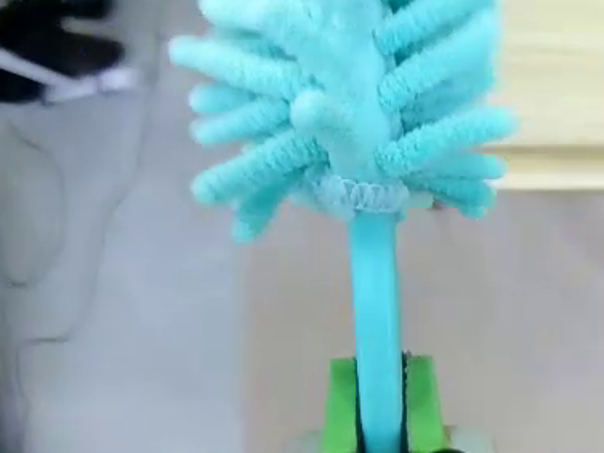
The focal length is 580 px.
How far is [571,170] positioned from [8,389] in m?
1.926

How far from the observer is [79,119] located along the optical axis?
173.8cm

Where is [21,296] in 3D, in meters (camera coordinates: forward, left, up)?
(1.762, 0.929, -0.217)

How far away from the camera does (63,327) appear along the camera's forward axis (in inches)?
67.35

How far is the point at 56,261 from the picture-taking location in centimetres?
173.1

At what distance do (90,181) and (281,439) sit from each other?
4.391 feet

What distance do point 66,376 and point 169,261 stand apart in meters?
0.527

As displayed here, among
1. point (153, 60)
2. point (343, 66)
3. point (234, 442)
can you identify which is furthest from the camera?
point (153, 60)

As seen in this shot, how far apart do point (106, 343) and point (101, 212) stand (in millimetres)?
390

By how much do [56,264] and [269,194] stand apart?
179.0 cm

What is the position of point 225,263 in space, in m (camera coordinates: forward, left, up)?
(1.574, 0.210, -0.098)

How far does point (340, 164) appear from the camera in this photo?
107 mm

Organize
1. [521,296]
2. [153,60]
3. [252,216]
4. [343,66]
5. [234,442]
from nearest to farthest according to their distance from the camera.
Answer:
[343,66] → [252,216] → [521,296] → [234,442] → [153,60]

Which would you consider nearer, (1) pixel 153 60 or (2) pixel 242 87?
(2) pixel 242 87

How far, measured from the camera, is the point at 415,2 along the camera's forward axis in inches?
4.06

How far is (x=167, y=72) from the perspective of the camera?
1.669 metres

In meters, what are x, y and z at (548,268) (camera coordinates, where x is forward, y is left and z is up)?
(0.526, -0.237, -0.039)

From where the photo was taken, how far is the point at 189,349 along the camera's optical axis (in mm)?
1584

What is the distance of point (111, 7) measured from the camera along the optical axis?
1.720 meters

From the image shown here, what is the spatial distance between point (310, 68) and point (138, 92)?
1708mm

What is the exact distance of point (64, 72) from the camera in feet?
5.310

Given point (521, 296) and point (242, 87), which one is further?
point (521, 296)
